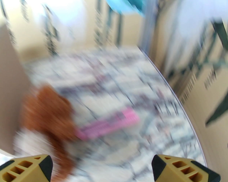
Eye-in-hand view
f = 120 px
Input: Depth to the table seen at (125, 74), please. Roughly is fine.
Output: 38 cm.
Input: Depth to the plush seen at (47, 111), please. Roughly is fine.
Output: 18 cm.
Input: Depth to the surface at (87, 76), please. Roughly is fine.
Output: 36 cm.
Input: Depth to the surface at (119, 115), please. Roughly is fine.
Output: 28 cm.
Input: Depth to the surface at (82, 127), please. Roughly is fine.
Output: 25 cm.
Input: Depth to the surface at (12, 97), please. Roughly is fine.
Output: 20 cm.
